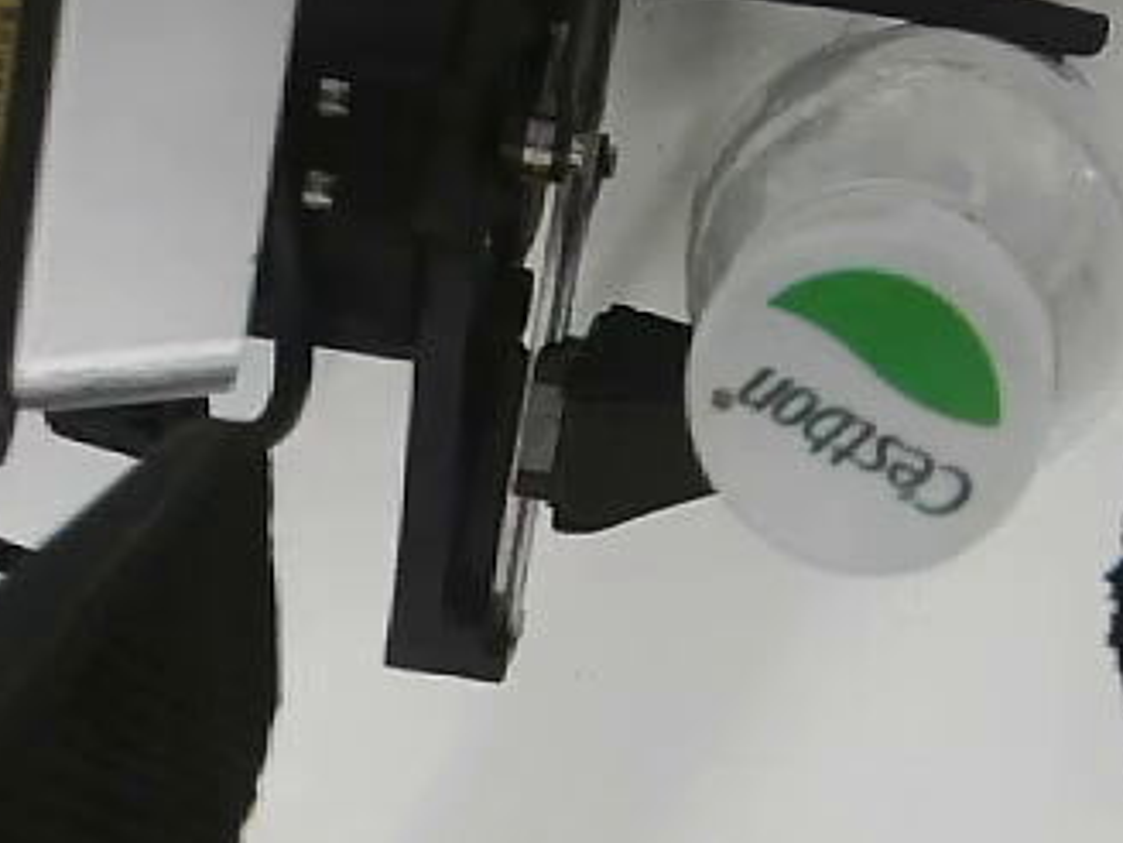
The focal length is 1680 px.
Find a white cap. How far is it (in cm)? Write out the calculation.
Pixel: (874, 347)
Opposite edges: (871, 193), (871, 570)
Size in the image = 570 - 193 = 377 px
Real size ≈ 3.3 cm
Distance from the camera = focal length * real size / size in the image = 1680 * 3.3 / 377 = 14.7 cm
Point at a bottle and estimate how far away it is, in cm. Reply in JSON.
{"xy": [922, 227], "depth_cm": 14.6}
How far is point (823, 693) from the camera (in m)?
0.336
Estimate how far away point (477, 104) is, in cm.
22.0
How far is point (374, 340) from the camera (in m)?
0.236
